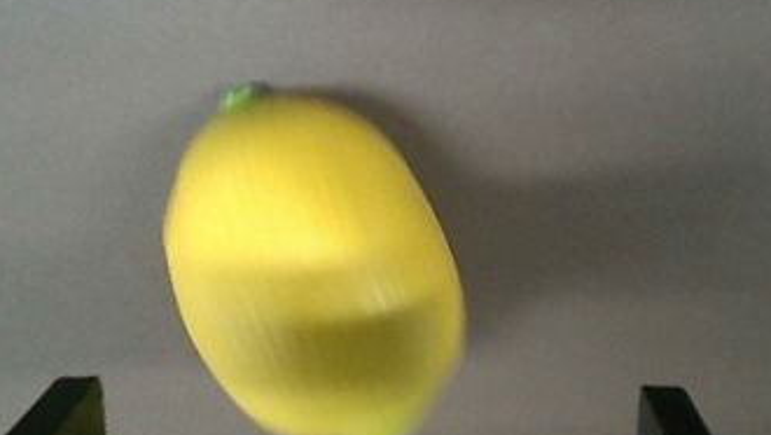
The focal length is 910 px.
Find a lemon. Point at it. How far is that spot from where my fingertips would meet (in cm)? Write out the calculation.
Where the fingertips would meet: at (373, 430), depth ~ 16.4 cm
Lemon: at (311, 263), depth ~ 20.1 cm
Forward = object depth - fingertip depth = 20.1 - 16.4 = 3.7 cm
Right of the fingertips ~ -1.6 cm
Down from the fingertips ~ -2.3 cm
Total distance = sqrt(forward**2 + right**2 + down**2) = sqrt(3.7**2 + (-1.6)**2 + (-2.3)**2) = 4.6 cm
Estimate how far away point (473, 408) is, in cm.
26.4
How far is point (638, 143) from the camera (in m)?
0.247
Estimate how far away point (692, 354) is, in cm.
26.0
